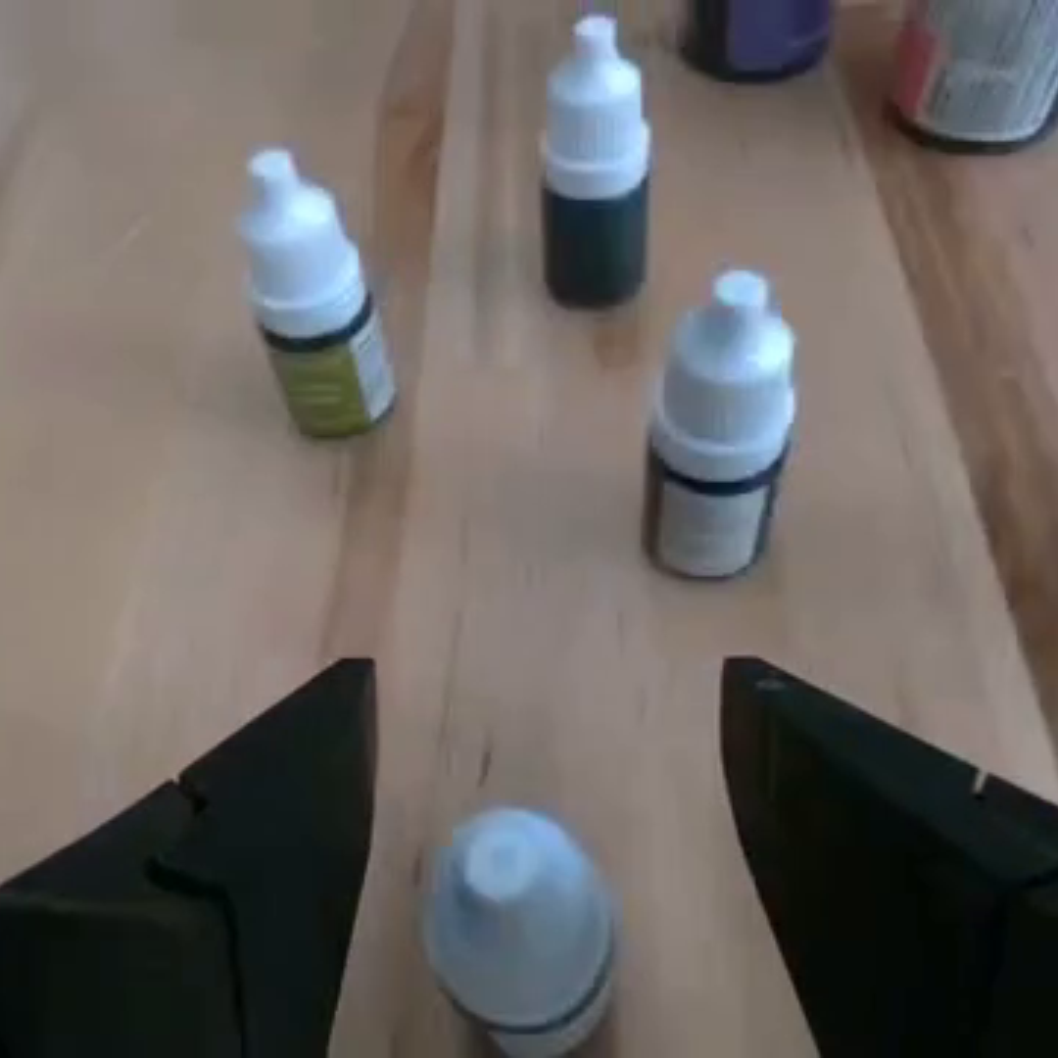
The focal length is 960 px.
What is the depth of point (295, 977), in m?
0.074
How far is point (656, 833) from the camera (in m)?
0.121
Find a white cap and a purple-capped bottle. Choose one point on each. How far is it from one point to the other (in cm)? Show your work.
White cap: pixel (592, 121), depth ~ 14.7 cm
Purple-capped bottle: pixel (768, 54), depth ~ 20.1 cm
Gap across the image ~ 5.9 cm
Depth gap = 20.1 - 14.7 = 5.4 cm
Distance = sqrt(gap across the image**2 + depth gap**2) = sqrt(5.9**2 + 5.4**2) = 8.0 cm
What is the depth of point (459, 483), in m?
0.156
